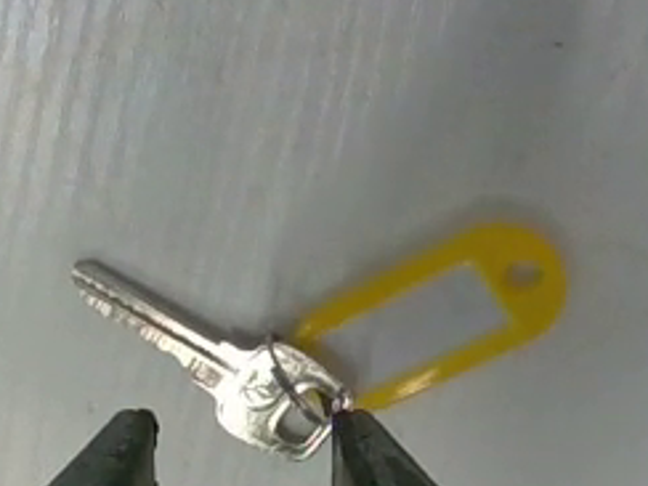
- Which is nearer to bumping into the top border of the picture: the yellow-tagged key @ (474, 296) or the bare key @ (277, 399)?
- The yellow-tagged key.
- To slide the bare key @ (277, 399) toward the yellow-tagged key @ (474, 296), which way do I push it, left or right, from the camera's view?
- Right.
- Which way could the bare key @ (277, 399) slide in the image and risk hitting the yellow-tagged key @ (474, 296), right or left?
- Right.
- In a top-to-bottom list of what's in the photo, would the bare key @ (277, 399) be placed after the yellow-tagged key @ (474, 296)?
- Yes.
